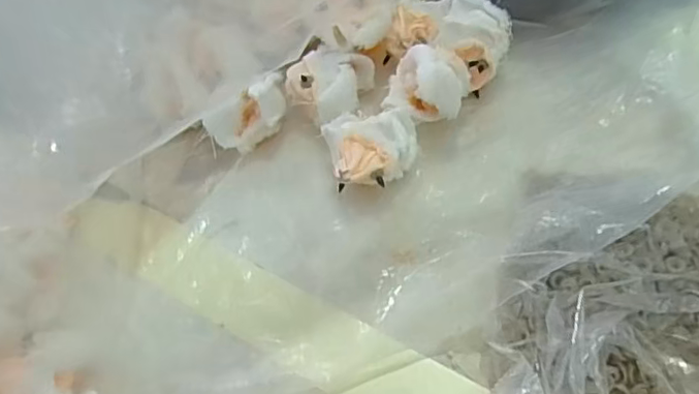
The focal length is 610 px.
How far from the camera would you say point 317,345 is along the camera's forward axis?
337 millimetres

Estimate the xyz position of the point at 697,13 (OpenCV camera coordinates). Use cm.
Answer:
(23.6, -12.4, 41.5)

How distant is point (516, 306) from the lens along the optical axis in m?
0.309

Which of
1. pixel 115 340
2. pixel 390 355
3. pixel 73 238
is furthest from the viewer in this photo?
pixel 73 238

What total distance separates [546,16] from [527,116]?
0.272 ft

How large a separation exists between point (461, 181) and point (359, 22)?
132 mm

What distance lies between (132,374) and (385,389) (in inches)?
5.68

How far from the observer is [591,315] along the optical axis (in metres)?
0.304

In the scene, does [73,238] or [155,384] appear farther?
[73,238]

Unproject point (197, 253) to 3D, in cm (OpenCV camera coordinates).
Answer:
(-9.8, 3.7, 39.4)

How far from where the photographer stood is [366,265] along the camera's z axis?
0.361 meters

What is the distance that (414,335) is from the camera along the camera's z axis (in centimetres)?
33.4

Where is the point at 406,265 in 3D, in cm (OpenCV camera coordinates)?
(3.3, 3.9, 35.6)

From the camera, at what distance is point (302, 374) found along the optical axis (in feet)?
1.090

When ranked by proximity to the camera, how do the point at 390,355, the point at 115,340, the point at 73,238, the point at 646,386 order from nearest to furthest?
the point at 646,386, the point at 390,355, the point at 115,340, the point at 73,238

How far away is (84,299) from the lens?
1.238 ft

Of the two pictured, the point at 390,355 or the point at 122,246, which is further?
the point at 122,246

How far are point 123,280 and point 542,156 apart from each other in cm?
27.2

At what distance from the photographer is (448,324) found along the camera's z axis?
0.336m

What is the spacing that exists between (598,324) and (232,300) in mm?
204

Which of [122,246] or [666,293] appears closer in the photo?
[666,293]

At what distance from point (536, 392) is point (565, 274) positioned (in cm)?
7.2

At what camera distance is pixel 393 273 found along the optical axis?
35.4 centimetres
